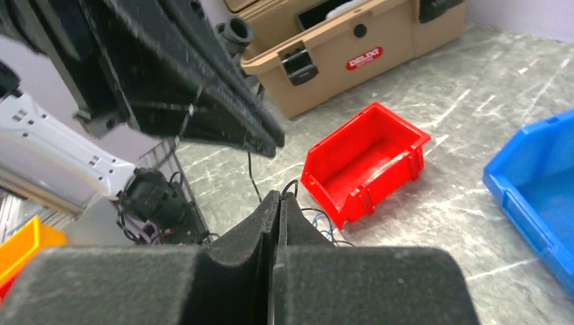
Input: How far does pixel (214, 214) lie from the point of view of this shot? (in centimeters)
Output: Depth: 59 centimeters.
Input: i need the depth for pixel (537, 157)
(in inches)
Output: It's 14 inches away.
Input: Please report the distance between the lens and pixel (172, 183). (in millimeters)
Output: Roughly 674 millimeters.
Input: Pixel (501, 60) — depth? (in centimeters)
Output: Its depth is about 54 centimeters.
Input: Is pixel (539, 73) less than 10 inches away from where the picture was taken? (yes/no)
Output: no
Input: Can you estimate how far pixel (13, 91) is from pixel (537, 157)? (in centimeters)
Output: Around 68 centimeters.
